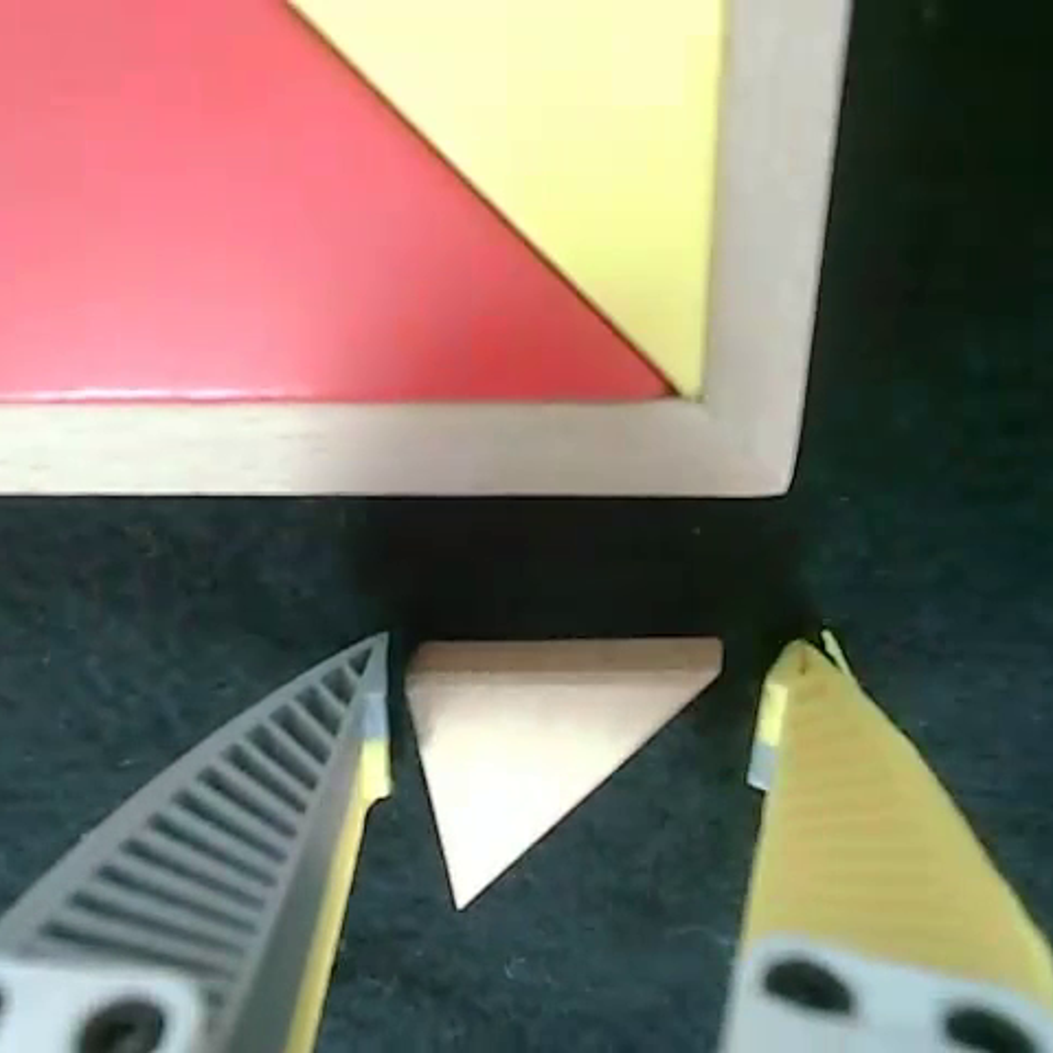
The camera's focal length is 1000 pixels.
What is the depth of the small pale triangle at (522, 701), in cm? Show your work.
True span ≈ 2.3 cm
Opposite edges: (469, 641), (598, 785)
Span in the image = √((598 − 469)² + (785 − 641)²) = 193 px
Distance from the camera = focal length × true span ÷ span in the image = 1000 × 2.3 ÷ 193 = 11.9 cm
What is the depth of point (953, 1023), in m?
0.07
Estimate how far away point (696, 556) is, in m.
0.11
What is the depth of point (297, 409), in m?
0.10
